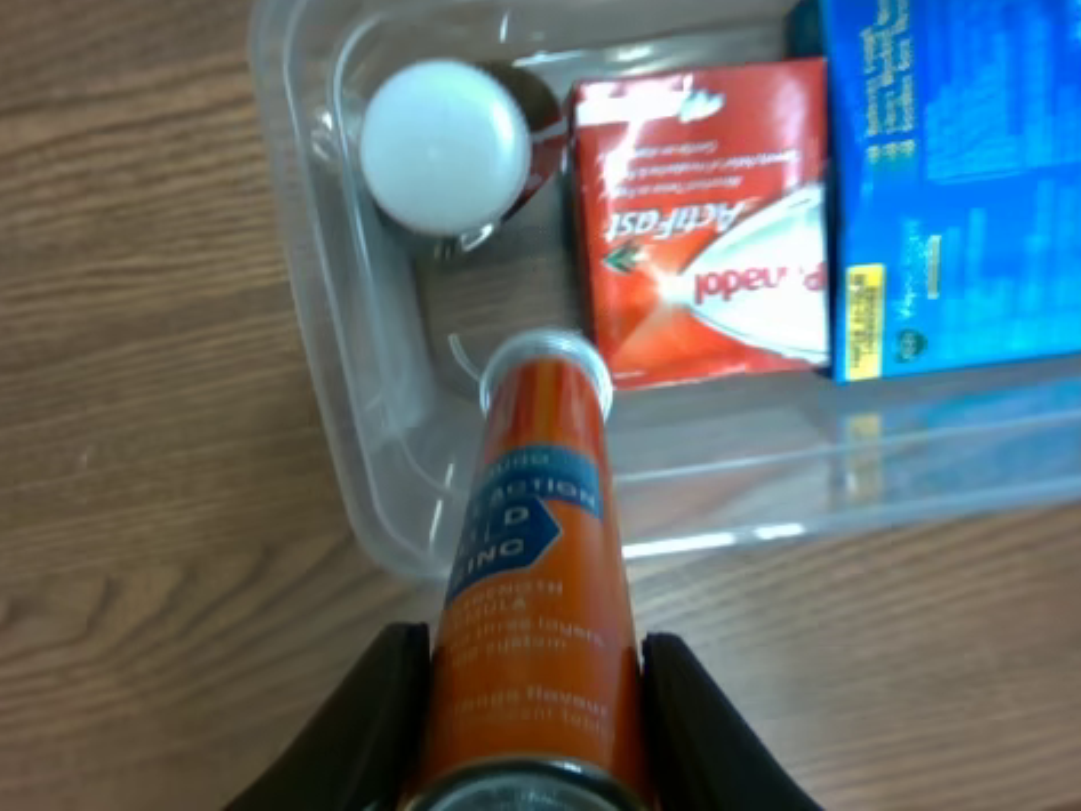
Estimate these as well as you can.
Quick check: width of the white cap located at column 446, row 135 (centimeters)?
2.9
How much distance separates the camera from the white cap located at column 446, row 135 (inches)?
4.9
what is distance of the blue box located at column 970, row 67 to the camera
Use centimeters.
20.1
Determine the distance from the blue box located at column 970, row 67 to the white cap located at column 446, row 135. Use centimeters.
16.2
